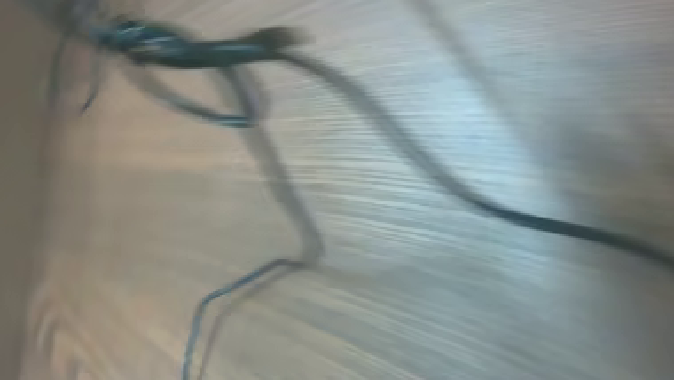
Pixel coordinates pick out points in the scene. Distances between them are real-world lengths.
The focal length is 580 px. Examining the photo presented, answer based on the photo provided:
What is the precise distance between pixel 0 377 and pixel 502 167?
92.2 centimetres

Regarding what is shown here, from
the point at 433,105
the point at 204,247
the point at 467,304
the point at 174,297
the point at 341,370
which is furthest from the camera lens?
the point at 174,297

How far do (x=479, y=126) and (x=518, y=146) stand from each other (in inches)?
0.90

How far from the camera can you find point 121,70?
25.74 inches

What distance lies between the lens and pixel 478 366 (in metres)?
0.23

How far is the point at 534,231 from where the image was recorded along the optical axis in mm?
215

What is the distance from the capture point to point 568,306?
199mm

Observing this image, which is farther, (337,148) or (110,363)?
(110,363)

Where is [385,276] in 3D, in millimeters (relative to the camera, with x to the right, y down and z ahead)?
(24, 42, 276)

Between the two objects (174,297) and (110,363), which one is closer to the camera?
(174,297)

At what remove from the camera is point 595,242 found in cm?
19.5

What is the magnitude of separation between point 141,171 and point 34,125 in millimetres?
457

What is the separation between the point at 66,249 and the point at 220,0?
445 millimetres

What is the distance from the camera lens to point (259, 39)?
410 mm

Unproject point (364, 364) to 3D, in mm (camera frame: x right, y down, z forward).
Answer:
(14, 87, 280)

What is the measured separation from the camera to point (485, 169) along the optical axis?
238mm

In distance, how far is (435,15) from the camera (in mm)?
274

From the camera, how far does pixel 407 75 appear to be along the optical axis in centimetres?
28.4

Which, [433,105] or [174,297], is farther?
[174,297]

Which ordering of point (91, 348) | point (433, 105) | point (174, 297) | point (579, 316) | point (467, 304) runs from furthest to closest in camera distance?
point (91, 348) → point (174, 297) → point (433, 105) → point (467, 304) → point (579, 316)

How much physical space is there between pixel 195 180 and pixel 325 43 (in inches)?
7.02

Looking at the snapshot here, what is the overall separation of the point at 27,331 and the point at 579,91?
92.4 cm

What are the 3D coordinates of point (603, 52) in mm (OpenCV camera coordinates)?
(95, -49, 203)
